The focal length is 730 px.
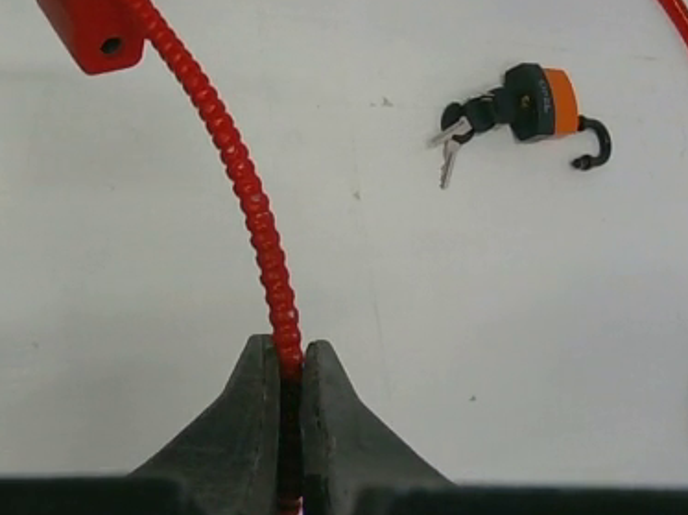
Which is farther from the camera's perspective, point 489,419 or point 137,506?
point 489,419

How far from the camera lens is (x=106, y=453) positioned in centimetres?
30.0

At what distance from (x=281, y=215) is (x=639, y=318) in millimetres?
262

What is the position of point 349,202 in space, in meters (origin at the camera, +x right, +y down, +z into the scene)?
(0.002, -0.029, 0.386)

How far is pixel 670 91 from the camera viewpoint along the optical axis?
548 millimetres

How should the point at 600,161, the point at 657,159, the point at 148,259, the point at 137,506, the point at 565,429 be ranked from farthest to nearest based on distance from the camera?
the point at 657,159
the point at 600,161
the point at 565,429
the point at 148,259
the point at 137,506

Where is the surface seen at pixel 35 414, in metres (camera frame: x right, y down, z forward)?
(-0.127, 0.065, 0.289)

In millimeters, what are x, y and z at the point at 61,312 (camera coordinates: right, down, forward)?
(-121, 24, 302)

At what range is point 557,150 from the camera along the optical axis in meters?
0.47

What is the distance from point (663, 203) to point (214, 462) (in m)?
0.50

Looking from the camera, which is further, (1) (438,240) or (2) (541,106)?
(2) (541,106)

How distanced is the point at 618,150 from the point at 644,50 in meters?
0.09

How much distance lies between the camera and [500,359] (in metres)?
0.42

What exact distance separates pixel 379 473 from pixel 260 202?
6.4 centimetres

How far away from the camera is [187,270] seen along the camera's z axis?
0.33 meters

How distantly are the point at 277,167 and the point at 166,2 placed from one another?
0.10 m

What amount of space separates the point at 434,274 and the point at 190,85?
0.919ft

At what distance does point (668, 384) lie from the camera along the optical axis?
19.15 inches

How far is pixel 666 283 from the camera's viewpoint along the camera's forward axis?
1.657ft

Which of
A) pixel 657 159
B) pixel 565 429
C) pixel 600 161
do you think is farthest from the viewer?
pixel 657 159

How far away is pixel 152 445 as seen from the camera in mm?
311

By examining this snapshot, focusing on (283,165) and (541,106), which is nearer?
(283,165)

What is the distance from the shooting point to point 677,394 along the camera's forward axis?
0.49m
